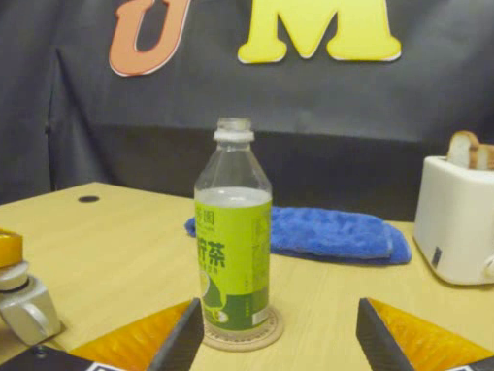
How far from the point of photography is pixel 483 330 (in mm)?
215

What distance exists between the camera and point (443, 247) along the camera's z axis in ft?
1.08

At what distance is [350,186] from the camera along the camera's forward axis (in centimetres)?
59.6

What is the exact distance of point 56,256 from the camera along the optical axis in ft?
1.32

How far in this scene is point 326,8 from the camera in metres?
0.55

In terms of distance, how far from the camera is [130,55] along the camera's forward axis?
835mm

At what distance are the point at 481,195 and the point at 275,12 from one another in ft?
1.97

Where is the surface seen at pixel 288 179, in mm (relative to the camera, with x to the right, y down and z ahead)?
(88, -15, 651)

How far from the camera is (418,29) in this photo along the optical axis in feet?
1.52

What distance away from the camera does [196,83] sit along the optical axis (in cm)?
72.2

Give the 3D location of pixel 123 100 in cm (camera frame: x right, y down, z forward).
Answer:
(-37.9, -28.2, 85.6)

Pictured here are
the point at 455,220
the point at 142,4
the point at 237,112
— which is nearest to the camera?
the point at 455,220

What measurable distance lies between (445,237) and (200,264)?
11.77 inches

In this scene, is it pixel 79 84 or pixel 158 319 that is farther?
pixel 79 84

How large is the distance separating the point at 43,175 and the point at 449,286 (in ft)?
4.26

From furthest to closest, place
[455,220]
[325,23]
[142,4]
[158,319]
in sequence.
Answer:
1. [142,4]
2. [325,23]
3. [455,220]
4. [158,319]

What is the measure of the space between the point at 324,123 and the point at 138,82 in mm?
566

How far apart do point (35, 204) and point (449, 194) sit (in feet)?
2.82

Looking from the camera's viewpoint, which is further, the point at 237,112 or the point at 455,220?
the point at 237,112

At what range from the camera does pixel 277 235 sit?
475 mm

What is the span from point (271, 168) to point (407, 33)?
1.410 feet

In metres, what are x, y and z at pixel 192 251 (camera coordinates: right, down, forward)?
(-0.084, 0.115, 0.459)
